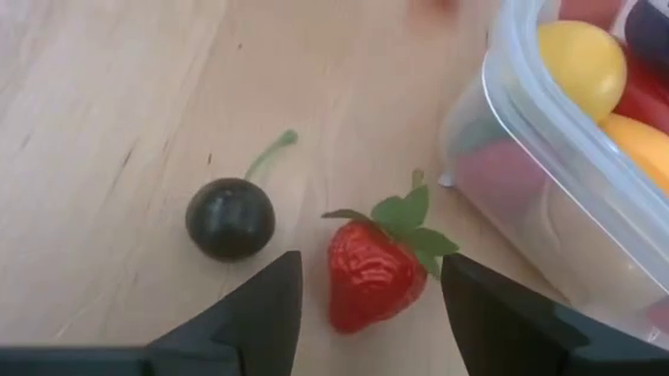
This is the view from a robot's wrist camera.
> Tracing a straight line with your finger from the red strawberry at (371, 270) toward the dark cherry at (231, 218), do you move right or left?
Left
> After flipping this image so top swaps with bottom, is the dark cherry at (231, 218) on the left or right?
Left
